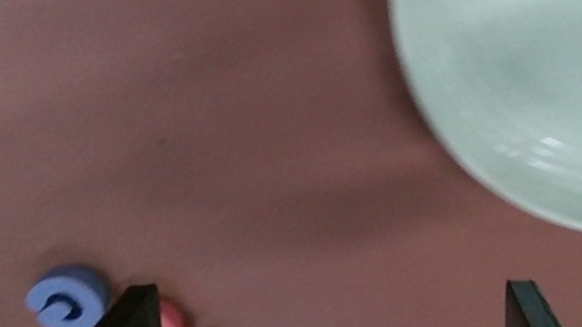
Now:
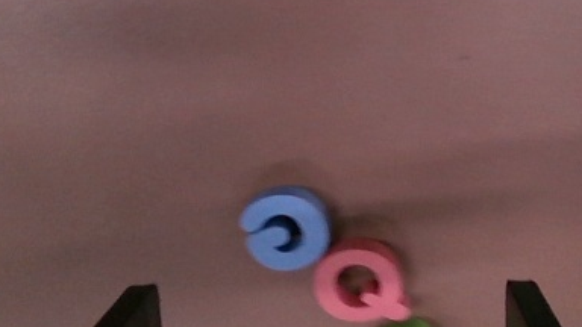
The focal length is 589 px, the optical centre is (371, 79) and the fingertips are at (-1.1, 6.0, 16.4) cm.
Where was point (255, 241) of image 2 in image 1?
[44, 317]
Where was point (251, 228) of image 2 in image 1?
[39, 307]
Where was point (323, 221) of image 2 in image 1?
[93, 291]
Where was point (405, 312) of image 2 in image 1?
out of view
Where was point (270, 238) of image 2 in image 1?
[55, 312]
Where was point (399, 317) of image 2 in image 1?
out of view
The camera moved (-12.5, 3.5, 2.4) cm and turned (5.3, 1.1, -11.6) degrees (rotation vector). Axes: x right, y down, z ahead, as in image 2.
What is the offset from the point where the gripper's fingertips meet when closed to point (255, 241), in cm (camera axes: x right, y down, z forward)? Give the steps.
In image 1: (44, 317)
Lens distortion: small
With the camera's turn undone = (44, 317) rotated by (-5.3, -1.1, 11.6) degrees = (-33, 309)
Parallax in x = -33 − 255 = -288 px
Pixels from centre = -33 − 371 = -404 px
Depth = (focal length × move right − pixels from centre × move ahead) / parallax = (589 × (-12.5) − (-404) × 2.4) / (-288) = (-7362.5 − (-969.6)) / (-288) = -6392.9 / (-288) = 22.2 cm
Right of the camera = (x − centre x) × depth / focal length = (255 − 371) × 22.2 / 589 = -4.4 cm
Down from the camera = (y − centre y) × depth / focal length = (241 − 79) × 22.2 / 589 = 6.1 cm
Offset = (right, down, depth) − fingertips = (-4.4, 6.1, 22.2) − (-1.1, 6.0, 16.4) = (-3.3, 0.1, 5.8) cm
Between the fingers? no
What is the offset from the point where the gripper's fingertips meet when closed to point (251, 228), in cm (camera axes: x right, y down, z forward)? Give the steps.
In image 1: (39, 307)
Lens distortion: small
With the camera's turn undone = (39, 307) rotated by (-5.3, -1.1, 11.6) degrees = (-35, 297)
Parallax in x = -35 − 251 = -286 px
Pixels from centre = -35 − 371 = -406 px
Depth = (focal length × move right − pixels from centre × move ahead) / parallax = (589 × (-12.5) − (-406) × 2.4) / (-286) = (-7362.5 − (-974.4)) / (-286) = -6388.1 / (-286) = 22.3 cm
Right of the camera = (x − centre x) × depth / focal length = (251 − 371) × 22.3 / 589 = -4.5 cm
Down from the camera = (y − centre y) × depth / focal length = (228 − 79) × 22.3 / 589 = 5.6 cm
Offset = (right, down, depth) − fingertips = (-4.5, 5.6, 22.3) − (-1.1, 6.0, 16.4) = (-3.4, -0.4, 5.9) cm
Between the fingers? no
